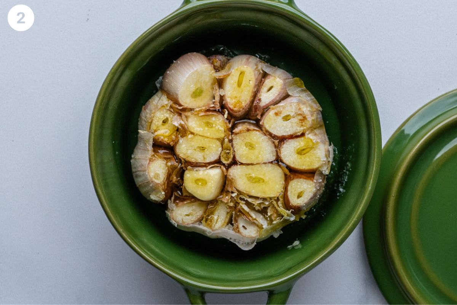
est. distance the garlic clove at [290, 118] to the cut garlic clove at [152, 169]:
4.5 cm
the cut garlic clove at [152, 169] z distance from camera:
20.9 cm
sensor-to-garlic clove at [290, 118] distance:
20.9 cm
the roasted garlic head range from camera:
20.9 cm
